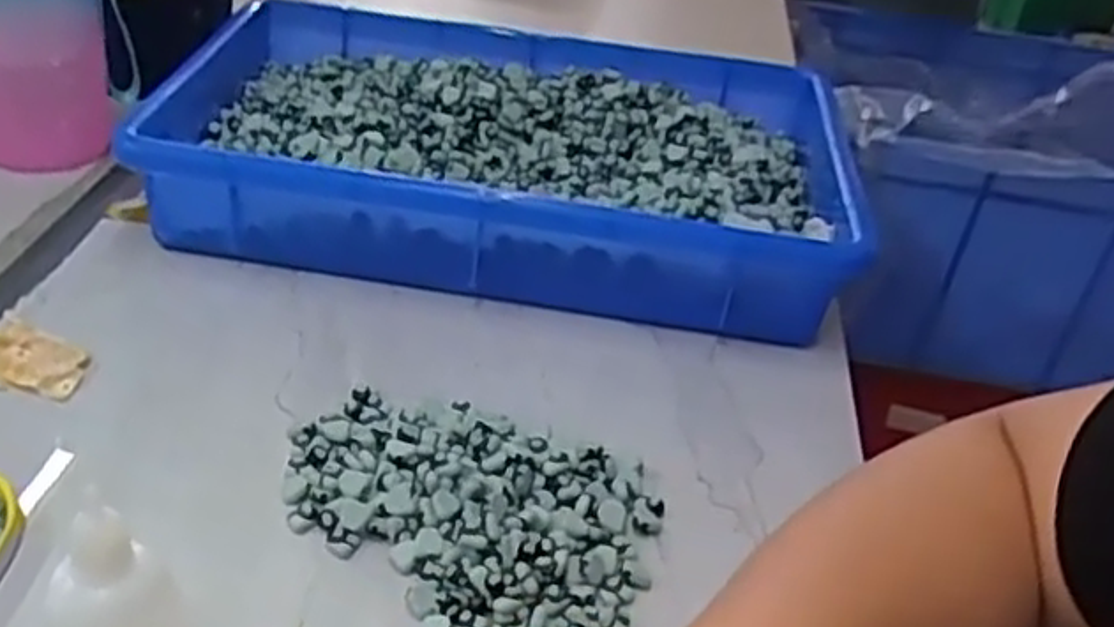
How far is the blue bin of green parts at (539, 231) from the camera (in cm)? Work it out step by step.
Edges: (114, 139), (876, 246)
True size ≈ 44.0 cm
Apparent size = √((876 − 114)² + (246 − 139)²) = 769 px
Focal length ≈ 1090 px
Distance from the camera = focal length × true size / apparent size = 1090 × 44.0 / 769 = 62.4 cm
